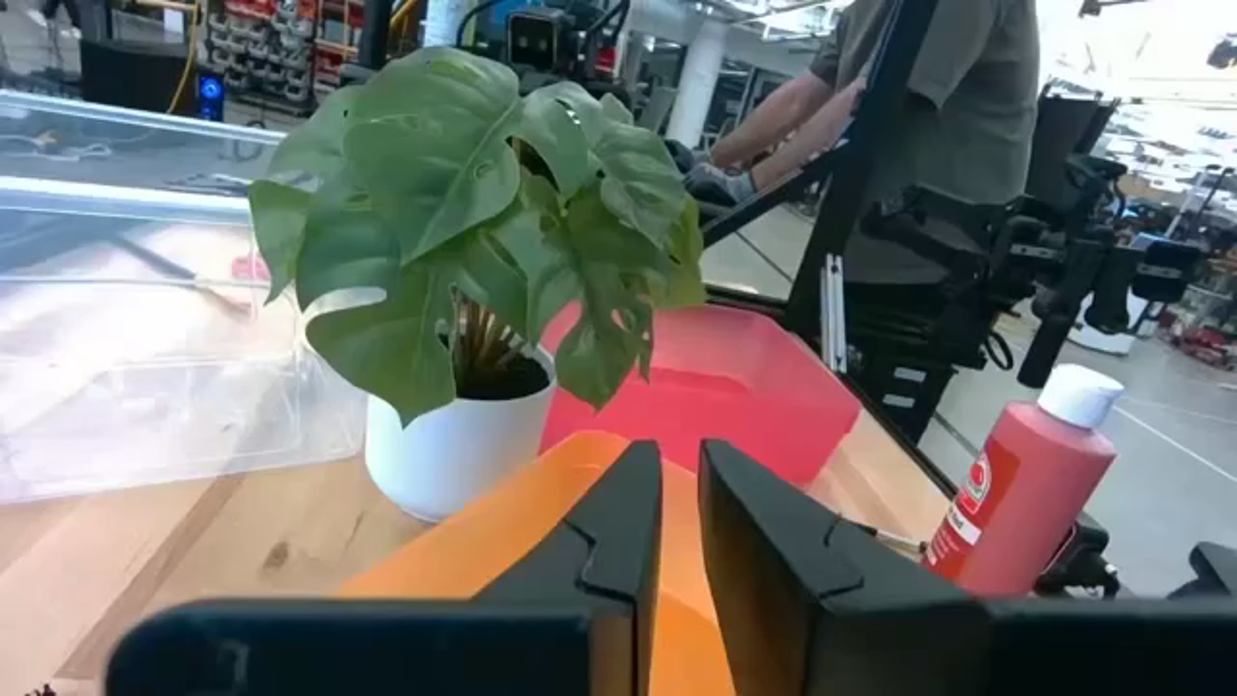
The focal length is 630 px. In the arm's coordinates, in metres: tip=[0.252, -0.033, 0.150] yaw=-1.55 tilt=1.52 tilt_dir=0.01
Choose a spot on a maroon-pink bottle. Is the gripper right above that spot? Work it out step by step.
Maroon-pink bottle: at (1046, 457)
Spot straight below the gripper: below the picture
Error right in the picture ≈ 0.203 m
Error up in the picture ≈ 0.155 m
Picture right, in the arm's axes = (cos(yaw), sin(yaw)) = (cos(-1.55), sin(-1.55)) = (0.021, -1.000)
Picture up, in the arm's axes = (-sin(yaw), cos(yaw)) = (1.000, 0.021)
Move = error right × picture right + error up × picture up = 0.203 × (0.021, -1.000) + 0.155 × (1.000, 0.021) = (0.159, -0.200) m
New position = tip + move = (0.252, -0.033) + (0.159, -0.200) = (0.411, -0.233) m
Distance to move = √(0.159² + (-0.200)²) = 0.256 m
Lined up (within 0.02 m)? 0.256 ≥ 0.02, so no
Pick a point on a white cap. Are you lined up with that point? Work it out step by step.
White cap: at (1079, 393)
Spot straight below the gripper: below the picture
Error right in the picture ≈ 0.210 m
Error up in the picture ≈ 0.165 m
Picture right, in the arm's axes = (cos(yaw), sin(yaw)) = (cos(-1.55), sin(-1.55)) = (0.021, -1.000)
Picture up, in the arm's axes = (-sin(yaw), cos(yaw)) = (1.000, 0.021)
Move = error right × picture right + error up × picture up = 0.210 × (0.021, -1.000) + 0.165 × (1.000, 0.021) = (0.169, -0.207) m
New position = tip + move = (0.252, -0.033) + (0.169, -0.207) = (0.421, -0.240) m
Distance to move = √(0.169² + (-0.207)²) = 0.267 m
Lined up (within 0.02 m)? 0.267 ≥ 0.02, so no
